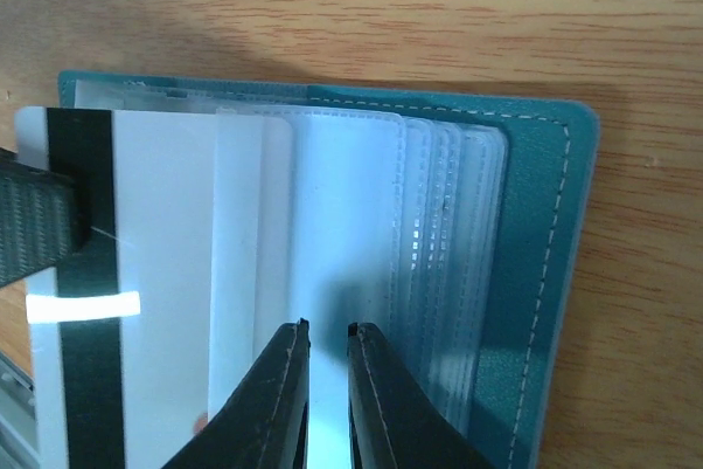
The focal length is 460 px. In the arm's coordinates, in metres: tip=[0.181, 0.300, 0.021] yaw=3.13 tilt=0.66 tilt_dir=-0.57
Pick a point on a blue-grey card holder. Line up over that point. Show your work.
Blue-grey card holder: at (554, 135)
Going straight down, the gripper lands at: (335, 343)
Error right in the picture ≈ 0.039 m
Error up in the picture ≈ 0.043 m
Picture right, in the arm's axes = (cos(yaw), sin(yaw)) = (cos(3.13), sin(3.13)) = (-1.000, 0.012)
Picture up, in the arm's axes = (-sin(yaw), cos(yaw)) = (-0.012, -1.000)
Move = error right · picture right + error up · picture up = 0.039 · (-1.000, 0.012) + 0.043 · (-0.012, -1.000) = (-0.040, -0.043) m
New position = tip + move = (0.181, 0.300) + (-0.040, -0.043) = (0.141, 0.257) m
Distance to move = √((-0.040)² + (-0.043)²) = 0.059 m
Lined up to begin with (within 0.02 m)? 0.059 ≥ 0.02, so no
